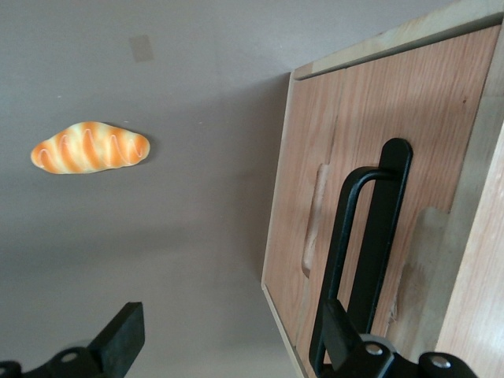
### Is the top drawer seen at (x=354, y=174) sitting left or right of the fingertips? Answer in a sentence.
Relative to my fingers, the top drawer seen at (x=354, y=174) is on my right.

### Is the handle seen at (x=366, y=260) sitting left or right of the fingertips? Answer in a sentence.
Relative to my fingers, the handle seen at (x=366, y=260) is on my right.

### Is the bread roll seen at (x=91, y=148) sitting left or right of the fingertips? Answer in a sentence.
Relative to my fingers, the bread roll seen at (x=91, y=148) is on my left.

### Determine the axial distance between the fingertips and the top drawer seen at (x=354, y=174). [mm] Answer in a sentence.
Along where the gripper points, the separation between its tips and the top drawer seen at (x=354, y=174) is 46 millimetres.

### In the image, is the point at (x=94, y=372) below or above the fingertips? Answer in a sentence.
The point at (x=94, y=372) appears below the fingertips in the image.

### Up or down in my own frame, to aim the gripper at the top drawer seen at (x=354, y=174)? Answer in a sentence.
To aim directly at the top drawer seen at (x=354, y=174), the end effector must shift, in its own frame, up.

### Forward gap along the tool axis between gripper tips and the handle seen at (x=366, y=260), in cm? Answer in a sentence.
The along-axis distance from the fingertips to the handle seen at (x=366, y=260) works out to 5.8 centimetres.

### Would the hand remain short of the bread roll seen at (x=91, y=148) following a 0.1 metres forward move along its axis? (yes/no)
yes

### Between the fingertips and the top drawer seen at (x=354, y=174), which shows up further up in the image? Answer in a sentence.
The top drawer seen at (x=354, y=174) is further up in the image.

